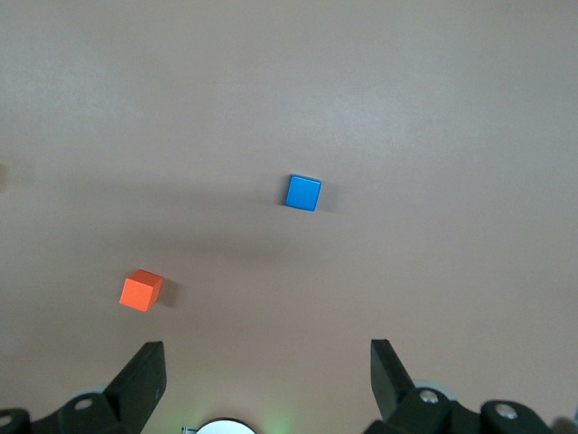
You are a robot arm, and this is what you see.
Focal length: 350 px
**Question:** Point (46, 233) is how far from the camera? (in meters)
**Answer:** 0.639

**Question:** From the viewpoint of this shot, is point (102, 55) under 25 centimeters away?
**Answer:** no

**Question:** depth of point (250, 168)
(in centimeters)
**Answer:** 60.8

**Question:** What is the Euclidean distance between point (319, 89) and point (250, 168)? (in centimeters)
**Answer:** 17.6

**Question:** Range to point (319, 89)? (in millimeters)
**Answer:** 580

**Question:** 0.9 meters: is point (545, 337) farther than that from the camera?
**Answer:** no

